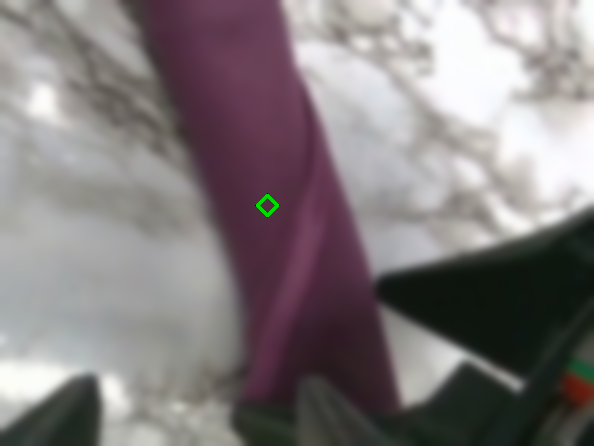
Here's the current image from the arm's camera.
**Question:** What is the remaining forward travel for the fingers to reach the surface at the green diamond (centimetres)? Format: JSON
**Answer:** {"result_cm": 9.0}

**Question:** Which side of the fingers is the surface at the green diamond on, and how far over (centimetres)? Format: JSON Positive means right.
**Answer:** {"right_cm": 1.9}

